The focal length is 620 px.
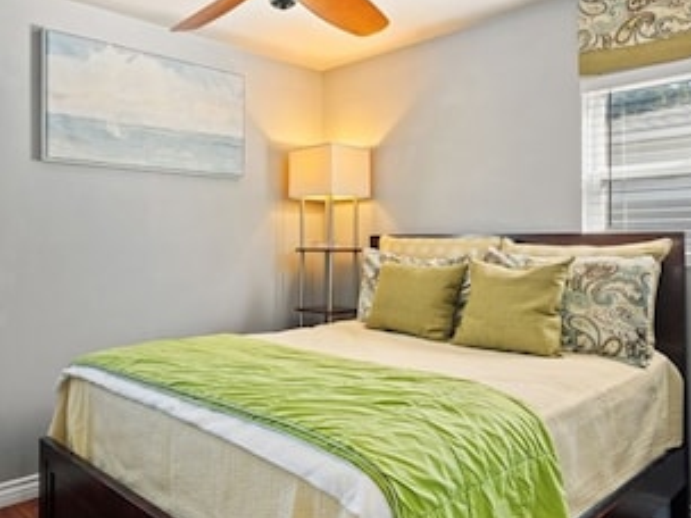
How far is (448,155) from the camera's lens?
147 inches

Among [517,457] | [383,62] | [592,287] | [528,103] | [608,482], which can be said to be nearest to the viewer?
[517,457]

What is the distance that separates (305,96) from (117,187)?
1.64m

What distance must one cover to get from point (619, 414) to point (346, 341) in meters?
1.13

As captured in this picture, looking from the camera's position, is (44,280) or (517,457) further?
(44,280)

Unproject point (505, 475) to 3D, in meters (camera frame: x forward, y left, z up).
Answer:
(1.66, -0.39, -0.55)

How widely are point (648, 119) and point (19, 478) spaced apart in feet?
11.3

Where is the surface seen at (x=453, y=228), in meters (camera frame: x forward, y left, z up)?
(3.73, -0.59, 0.18)

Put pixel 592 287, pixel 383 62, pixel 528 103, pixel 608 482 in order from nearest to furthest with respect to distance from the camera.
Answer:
pixel 608 482
pixel 592 287
pixel 528 103
pixel 383 62

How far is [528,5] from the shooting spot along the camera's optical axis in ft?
11.0

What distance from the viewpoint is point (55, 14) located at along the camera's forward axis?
2.92 metres

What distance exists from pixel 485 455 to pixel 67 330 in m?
2.24

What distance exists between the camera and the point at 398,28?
3.60 metres

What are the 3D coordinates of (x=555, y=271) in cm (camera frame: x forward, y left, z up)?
(275, -85, -5)

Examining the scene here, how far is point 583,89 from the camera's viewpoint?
10.6 ft

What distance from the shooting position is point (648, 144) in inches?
124

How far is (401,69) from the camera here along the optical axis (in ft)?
13.0

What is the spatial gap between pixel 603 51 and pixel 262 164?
1989 mm

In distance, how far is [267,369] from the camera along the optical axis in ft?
7.09

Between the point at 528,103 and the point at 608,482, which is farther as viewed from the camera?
the point at 528,103

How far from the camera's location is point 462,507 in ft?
4.94

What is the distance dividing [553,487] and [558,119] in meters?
2.07
